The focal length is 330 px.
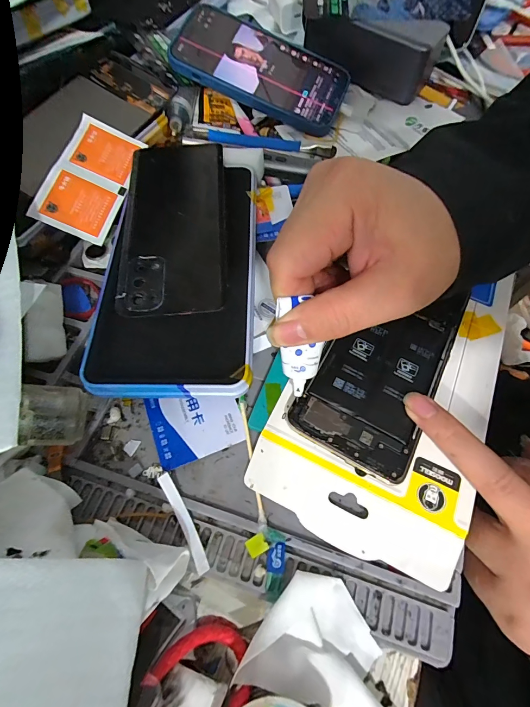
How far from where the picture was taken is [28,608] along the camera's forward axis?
11.1cm

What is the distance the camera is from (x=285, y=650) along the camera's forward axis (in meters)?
0.148

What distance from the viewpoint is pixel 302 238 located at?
0.465 feet

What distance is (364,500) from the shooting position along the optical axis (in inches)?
7.09

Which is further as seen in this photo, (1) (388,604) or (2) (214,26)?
(2) (214,26)

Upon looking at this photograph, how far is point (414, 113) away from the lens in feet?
1.060

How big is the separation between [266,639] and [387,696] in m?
0.065

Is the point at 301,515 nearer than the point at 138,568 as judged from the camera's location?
No

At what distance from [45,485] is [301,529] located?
0.438 feet

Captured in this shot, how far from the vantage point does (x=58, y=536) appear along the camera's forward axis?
150 millimetres

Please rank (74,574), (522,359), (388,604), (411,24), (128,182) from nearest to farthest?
1. (74,574)
2. (388,604)
3. (128,182)
4. (411,24)
5. (522,359)

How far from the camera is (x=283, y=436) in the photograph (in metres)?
0.194

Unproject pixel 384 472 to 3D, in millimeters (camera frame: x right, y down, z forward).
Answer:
(65, 65, 179)

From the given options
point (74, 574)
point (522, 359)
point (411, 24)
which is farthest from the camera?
point (522, 359)

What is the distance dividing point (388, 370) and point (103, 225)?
228 millimetres

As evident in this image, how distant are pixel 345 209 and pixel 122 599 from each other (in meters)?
0.177

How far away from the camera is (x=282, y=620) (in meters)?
0.151

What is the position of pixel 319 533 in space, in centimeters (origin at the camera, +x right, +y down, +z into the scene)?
(2.9, 9.6, 17.5)

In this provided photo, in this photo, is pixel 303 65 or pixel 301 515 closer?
pixel 301 515

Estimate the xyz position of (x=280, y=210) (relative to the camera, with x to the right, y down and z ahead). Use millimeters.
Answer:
(12, -113, 260)

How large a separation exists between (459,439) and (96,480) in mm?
202

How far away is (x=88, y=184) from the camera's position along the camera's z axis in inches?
9.78
